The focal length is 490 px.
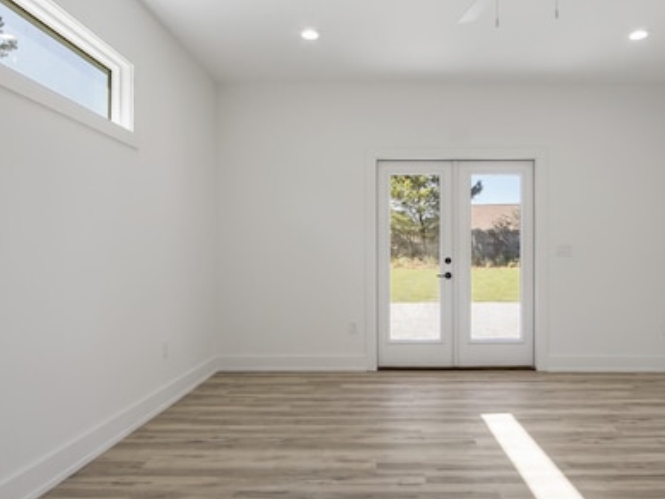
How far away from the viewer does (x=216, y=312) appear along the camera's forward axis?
4.97 metres

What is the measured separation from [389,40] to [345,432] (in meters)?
2.95

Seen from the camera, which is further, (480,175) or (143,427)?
(480,175)

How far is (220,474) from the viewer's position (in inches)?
102

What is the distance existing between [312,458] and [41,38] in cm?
261

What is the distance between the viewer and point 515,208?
481 cm

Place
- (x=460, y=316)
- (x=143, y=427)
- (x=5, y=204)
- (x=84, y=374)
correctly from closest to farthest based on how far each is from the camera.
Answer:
(x=5, y=204) < (x=84, y=374) < (x=143, y=427) < (x=460, y=316)

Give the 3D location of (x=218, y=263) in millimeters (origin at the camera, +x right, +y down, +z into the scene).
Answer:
(-1106, 136, 4997)

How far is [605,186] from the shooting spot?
4625 millimetres

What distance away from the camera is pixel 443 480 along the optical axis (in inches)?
93.8

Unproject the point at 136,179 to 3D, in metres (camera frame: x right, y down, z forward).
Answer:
(-1.29, -0.47, 3.43)

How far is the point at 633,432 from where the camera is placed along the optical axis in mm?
2913

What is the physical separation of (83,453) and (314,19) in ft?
10.3

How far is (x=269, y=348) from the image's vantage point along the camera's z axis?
4933mm

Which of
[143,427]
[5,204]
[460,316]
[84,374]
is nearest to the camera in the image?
[5,204]

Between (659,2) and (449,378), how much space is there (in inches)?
133

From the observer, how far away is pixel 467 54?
406cm

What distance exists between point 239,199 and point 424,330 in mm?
2272

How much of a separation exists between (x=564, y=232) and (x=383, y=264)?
6.03ft

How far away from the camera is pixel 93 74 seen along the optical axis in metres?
3.10

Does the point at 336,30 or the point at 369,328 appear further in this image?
the point at 369,328

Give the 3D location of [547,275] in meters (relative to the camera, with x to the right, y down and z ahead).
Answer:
(2.14, 0.25, 4.66)

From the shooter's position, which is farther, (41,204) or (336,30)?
(336,30)
